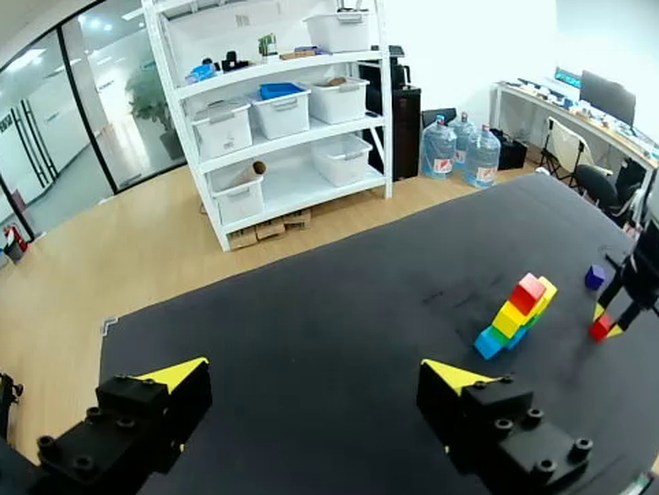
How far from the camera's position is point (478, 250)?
467 mm

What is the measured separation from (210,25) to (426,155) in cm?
171.8

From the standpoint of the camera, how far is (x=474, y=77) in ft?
6.606

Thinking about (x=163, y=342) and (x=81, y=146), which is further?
(x=81, y=146)

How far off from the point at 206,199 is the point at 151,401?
1.511m

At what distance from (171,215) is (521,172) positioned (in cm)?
295.1

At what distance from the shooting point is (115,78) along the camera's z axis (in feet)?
5.942

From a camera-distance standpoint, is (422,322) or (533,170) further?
(533,170)

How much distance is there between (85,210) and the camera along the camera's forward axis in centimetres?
232.0

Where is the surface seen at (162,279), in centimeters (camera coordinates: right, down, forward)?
(-97.7, 17.9, 148.1)

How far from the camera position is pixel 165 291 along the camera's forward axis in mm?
1410

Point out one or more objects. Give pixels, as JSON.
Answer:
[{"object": "purple cube", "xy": [595, 276]}]

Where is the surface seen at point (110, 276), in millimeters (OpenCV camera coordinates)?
(-1458, 179, 1513)

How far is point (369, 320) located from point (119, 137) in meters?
3.067

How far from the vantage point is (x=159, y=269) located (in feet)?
5.071

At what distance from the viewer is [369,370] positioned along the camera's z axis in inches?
12.94

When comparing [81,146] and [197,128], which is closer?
[197,128]

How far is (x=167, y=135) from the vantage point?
8.084ft
